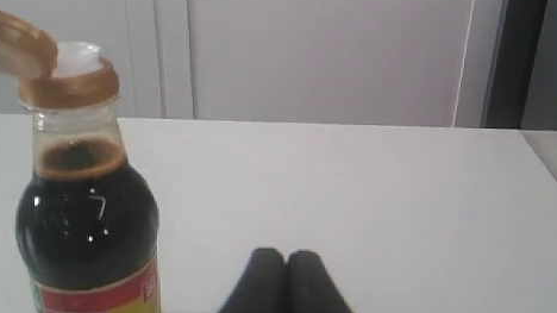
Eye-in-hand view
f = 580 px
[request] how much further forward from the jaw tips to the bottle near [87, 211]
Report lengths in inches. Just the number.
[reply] 5.2
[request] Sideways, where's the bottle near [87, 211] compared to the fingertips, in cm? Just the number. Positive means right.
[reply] -8.5
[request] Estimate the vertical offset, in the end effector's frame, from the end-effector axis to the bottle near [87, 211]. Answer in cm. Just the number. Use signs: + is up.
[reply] -4.9
